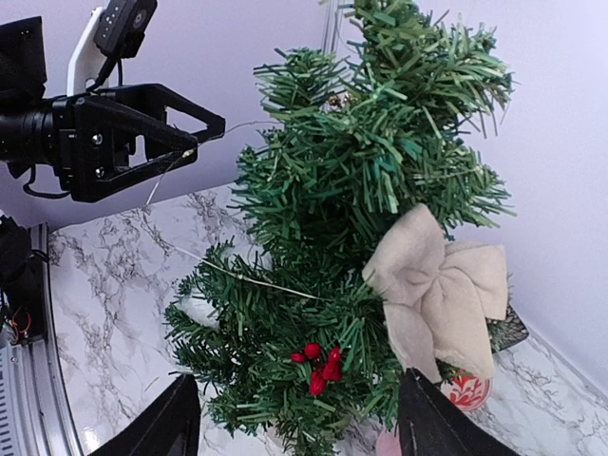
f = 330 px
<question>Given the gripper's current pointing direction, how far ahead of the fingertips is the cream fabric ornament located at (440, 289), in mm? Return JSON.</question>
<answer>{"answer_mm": 62}</answer>
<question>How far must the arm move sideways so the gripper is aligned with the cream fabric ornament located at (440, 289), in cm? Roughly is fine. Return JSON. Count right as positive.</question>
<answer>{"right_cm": 7}</answer>
